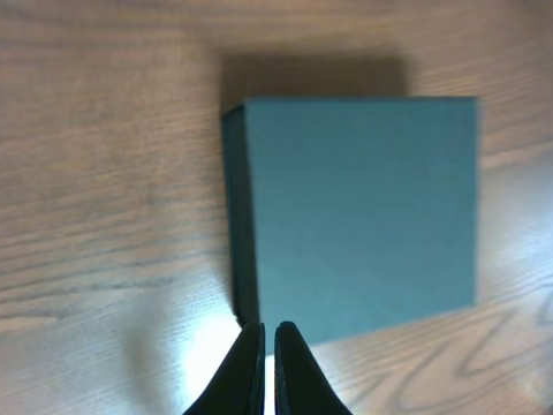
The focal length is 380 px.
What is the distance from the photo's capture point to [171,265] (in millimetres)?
328

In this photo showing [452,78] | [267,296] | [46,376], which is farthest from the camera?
[452,78]

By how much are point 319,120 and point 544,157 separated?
0.36 metres

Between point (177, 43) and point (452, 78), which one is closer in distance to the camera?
point (177, 43)

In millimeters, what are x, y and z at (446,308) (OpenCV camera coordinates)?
(149, 88, 329)

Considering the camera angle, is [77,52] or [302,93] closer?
[77,52]

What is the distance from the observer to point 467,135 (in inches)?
12.53

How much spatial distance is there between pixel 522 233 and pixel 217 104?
1.323 feet

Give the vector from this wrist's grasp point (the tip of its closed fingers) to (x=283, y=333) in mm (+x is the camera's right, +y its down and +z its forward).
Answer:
(5, -5, -10)

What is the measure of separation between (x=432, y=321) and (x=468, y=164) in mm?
202

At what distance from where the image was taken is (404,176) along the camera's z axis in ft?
0.99

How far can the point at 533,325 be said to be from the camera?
49.1 centimetres

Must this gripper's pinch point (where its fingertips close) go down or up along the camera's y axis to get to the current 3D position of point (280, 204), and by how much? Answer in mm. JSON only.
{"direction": "up", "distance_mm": 36}

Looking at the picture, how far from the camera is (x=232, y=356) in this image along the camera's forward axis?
2.82 inches

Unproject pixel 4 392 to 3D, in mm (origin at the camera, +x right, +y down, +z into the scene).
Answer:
(-219, 149, 292)

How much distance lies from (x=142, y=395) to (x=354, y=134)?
0.29 metres

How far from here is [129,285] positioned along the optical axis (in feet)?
1.04

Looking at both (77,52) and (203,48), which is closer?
(77,52)

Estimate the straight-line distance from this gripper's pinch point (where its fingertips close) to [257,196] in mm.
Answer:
173

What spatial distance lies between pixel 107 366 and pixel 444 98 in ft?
1.19

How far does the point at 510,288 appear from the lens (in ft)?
1.54

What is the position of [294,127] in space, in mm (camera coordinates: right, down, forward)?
(12, -57, 266)

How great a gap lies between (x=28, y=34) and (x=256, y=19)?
0.602 feet

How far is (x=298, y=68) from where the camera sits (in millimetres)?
352

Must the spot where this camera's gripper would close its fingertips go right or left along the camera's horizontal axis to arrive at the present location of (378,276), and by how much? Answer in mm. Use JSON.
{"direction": "right", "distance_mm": 85}

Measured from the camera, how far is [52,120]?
0.29 metres

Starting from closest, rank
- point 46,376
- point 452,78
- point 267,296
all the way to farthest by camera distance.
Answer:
point 267,296 → point 46,376 → point 452,78
